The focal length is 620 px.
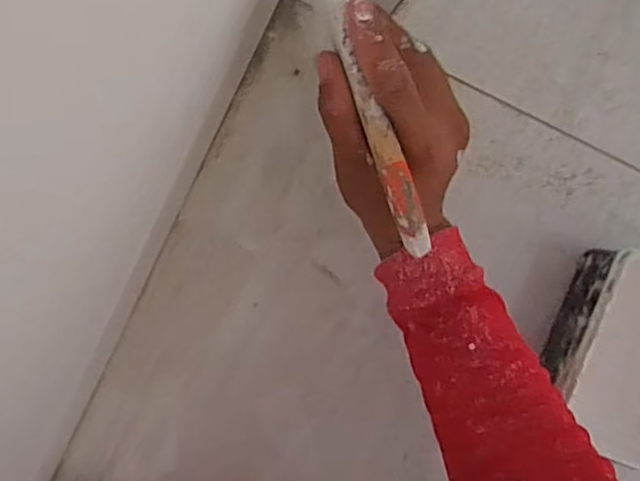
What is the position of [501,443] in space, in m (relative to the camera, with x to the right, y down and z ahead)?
(0.099, 0.111, 0.354)

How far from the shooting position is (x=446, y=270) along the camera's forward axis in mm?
377

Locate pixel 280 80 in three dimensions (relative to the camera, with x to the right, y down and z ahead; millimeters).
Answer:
(-30, -118, 453)

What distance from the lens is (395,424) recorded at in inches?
19.85

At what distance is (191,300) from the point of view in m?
0.478

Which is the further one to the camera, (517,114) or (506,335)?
(517,114)

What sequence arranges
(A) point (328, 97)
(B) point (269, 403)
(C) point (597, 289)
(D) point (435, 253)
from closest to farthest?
(A) point (328, 97) → (D) point (435, 253) → (C) point (597, 289) → (B) point (269, 403)

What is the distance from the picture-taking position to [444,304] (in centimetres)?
36.9

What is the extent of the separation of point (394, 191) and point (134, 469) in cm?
32.3

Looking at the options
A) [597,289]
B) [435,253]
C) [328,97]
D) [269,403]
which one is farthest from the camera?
[269,403]

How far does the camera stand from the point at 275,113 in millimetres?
459

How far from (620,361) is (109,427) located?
0.391 meters

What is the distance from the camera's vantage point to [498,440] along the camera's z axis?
355mm

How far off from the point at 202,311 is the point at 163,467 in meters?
0.129

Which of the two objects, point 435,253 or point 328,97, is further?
point 435,253

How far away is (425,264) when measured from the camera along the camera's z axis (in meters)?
0.376

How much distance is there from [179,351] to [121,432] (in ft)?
0.254

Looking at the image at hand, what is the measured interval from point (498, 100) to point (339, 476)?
319mm

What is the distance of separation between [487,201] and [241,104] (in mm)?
201

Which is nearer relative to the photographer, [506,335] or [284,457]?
[506,335]

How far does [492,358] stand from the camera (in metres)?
0.367

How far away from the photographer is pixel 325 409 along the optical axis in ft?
1.640

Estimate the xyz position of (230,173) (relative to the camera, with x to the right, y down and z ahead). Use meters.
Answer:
(-0.069, -0.051, 0.468)
